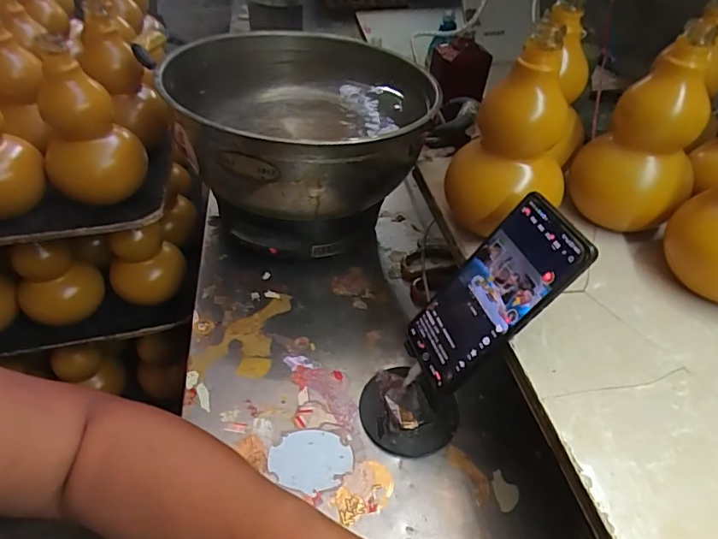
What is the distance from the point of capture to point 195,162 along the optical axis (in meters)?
0.493

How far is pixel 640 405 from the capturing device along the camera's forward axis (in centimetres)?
32.9

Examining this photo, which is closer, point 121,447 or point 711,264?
point 121,447

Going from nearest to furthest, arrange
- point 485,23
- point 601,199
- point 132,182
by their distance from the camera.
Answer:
1. point 601,199
2. point 132,182
3. point 485,23

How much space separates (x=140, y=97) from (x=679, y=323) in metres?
0.620

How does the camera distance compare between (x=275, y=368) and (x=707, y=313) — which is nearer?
(x=707, y=313)

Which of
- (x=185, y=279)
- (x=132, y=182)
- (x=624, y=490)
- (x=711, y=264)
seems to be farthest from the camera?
(x=185, y=279)

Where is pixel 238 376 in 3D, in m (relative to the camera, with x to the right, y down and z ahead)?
(-0.117, 0.104, 0.475)

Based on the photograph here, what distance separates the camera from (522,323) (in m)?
0.349

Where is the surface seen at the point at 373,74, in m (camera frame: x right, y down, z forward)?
(0.018, -0.254, 0.634)

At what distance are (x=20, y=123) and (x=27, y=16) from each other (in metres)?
0.154

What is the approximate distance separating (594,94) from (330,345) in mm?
675

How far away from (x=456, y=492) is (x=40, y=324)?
0.572 metres

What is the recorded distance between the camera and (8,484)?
0.852ft

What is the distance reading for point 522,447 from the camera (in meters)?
0.436

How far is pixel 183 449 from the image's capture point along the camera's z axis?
290 mm

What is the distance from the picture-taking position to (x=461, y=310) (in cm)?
38.9

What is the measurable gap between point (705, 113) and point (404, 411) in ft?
1.169

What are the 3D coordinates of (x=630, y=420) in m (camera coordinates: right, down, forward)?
(0.179, 0.100, 0.321)

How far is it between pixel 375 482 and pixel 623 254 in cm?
29.9

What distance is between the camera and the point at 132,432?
29.9 centimetres

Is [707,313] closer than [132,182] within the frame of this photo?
Yes

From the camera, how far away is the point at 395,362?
0.490m
